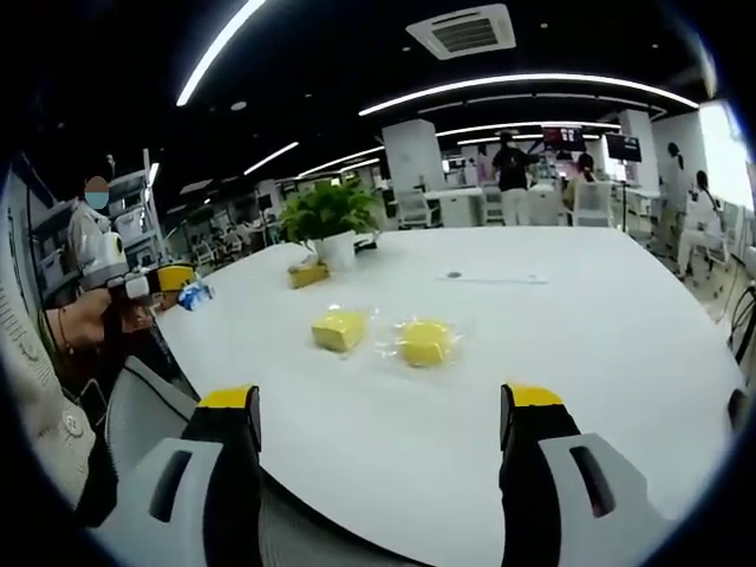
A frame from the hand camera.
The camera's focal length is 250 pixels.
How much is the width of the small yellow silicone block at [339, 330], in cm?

~10.0 centimeters

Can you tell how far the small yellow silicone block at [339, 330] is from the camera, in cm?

~42.9 centimeters

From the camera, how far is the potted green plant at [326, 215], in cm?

~77.4 centimeters

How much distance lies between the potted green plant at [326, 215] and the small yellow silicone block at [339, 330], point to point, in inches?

~18.3 inches

